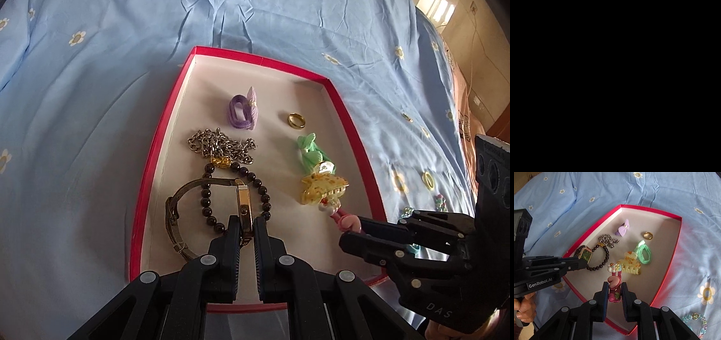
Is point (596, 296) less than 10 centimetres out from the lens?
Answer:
yes
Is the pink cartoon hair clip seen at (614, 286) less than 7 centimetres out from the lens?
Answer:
no
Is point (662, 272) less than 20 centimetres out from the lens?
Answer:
yes
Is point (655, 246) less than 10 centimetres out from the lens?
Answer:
no
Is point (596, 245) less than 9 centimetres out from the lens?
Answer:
no
